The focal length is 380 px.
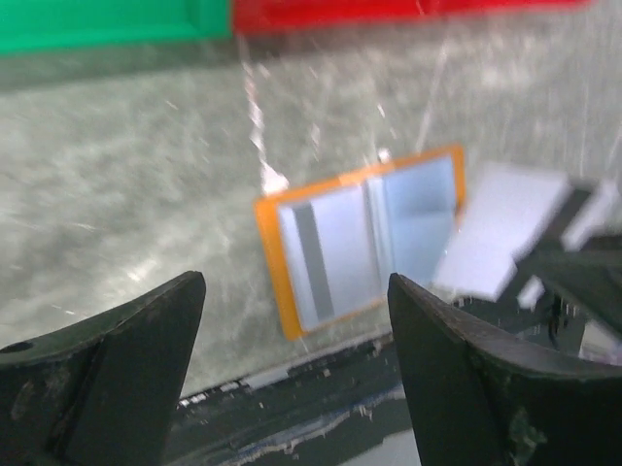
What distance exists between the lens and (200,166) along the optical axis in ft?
0.707

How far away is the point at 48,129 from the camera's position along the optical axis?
0.603 ft

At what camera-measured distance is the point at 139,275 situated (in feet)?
0.721

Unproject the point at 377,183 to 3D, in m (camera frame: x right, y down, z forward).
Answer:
(0.046, -0.036, 0.259)

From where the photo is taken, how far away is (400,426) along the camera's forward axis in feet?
1.099

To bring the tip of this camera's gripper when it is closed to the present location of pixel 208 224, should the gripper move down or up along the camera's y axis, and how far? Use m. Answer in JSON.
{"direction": "up", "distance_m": 0.025}

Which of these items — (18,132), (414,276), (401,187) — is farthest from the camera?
(414,276)

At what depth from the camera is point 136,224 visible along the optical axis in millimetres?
212

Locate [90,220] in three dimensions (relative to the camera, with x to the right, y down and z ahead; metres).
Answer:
(-0.117, -0.008, 0.202)

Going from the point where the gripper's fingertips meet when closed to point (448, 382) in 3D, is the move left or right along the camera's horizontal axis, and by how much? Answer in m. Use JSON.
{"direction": "right", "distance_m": 0.030}

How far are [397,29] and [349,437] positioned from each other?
30.6 cm

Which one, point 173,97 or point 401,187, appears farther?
point 401,187

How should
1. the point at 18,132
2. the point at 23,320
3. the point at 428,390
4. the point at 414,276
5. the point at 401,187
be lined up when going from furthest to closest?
1. the point at 414,276
2. the point at 401,187
3. the point at 23,320
4. the point at 18,132
5. the point at 428,390

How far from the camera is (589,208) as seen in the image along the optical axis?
0.163 metres

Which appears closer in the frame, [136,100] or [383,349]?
[136,100]

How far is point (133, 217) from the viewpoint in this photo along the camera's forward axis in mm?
210

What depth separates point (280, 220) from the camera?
0.241 metres

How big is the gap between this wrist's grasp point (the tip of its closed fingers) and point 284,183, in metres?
0.103

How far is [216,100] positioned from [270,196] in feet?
0.208

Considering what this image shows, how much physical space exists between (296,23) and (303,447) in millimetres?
292

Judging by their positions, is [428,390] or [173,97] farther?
[173,97]

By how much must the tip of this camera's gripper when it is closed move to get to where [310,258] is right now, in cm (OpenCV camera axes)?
(-0.1, -0.3, 10.8)

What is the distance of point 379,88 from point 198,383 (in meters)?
0.228

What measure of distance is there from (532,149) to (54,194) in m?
0.336

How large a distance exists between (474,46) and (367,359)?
24.4 centimetres

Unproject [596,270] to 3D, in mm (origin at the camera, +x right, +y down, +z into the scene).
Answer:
(129, 16, 169)

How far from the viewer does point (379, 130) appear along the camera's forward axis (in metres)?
0.251
